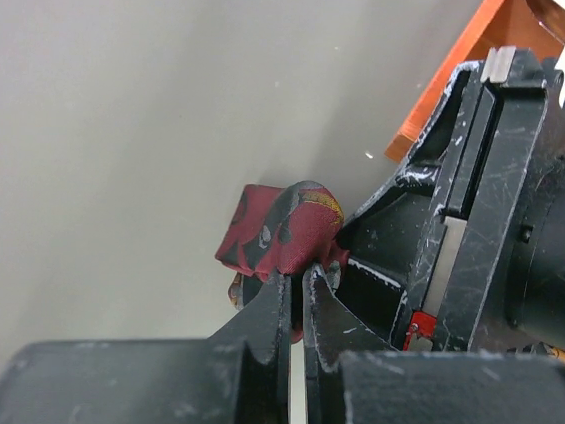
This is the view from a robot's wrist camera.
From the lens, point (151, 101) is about twenty-four centimetres away.
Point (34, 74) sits twenty-five centimetres from the camera.
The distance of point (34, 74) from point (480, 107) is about twenty-five centimetres.
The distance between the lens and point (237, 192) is twenty-three centimetres.
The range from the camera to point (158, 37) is twenty-four centimetres.
